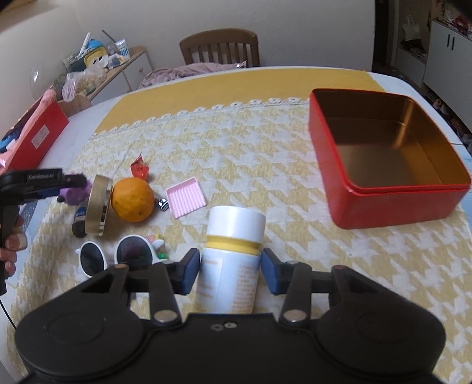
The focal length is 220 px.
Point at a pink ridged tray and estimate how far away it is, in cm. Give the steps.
Position in the image: (186, 201)
Opposite edges: (169, 204), (201, 190)
Size in pixels = √((201 − 169)² + (204 − 190)²) = 35 px
True size ≈ 4.5 cm
Distance from the camera = focal length × true size / size in pixels = 220 × 4.5 / 35 = 28.3 cm
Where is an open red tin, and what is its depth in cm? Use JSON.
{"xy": [386, 165], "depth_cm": 24.0}
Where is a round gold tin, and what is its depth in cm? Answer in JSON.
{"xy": [99, 205], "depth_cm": 21.6}
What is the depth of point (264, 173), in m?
0.27
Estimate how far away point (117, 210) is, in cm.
23.1
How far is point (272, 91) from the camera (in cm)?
38.8
